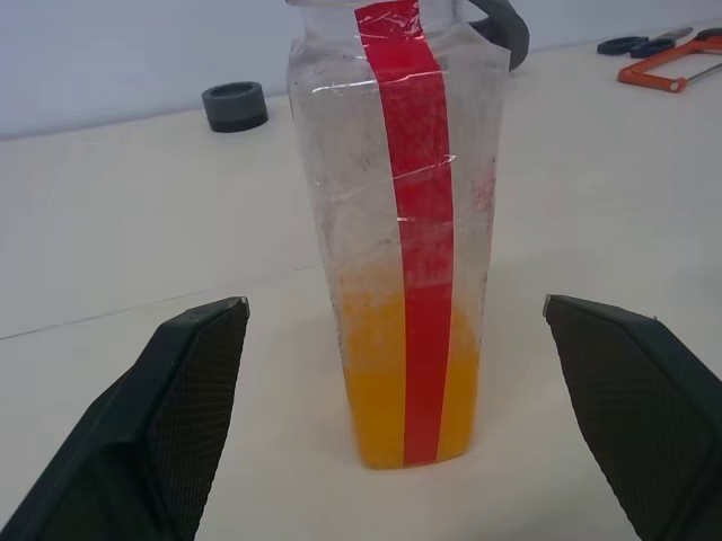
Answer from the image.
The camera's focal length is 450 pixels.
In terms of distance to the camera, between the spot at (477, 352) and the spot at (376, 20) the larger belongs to the spot at (477, 352).
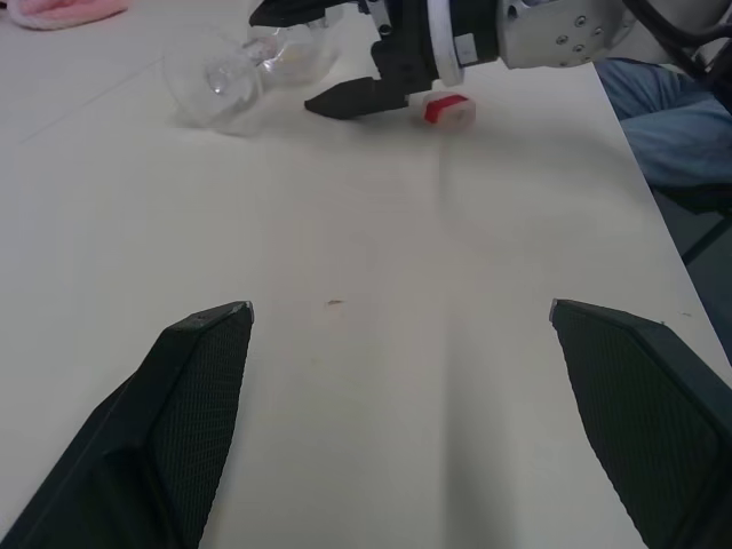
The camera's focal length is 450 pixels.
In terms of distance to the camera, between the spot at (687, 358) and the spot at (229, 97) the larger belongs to the spot at (229, 97).
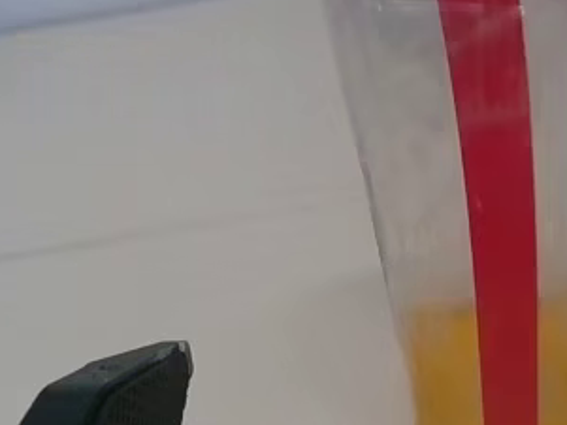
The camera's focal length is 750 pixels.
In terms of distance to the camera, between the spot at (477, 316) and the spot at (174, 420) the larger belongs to the spot at (477, 316).
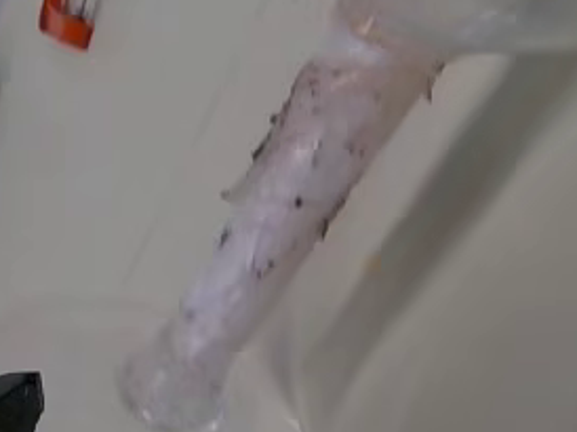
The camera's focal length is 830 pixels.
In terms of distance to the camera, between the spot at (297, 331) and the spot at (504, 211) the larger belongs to the spot at (297, 331).
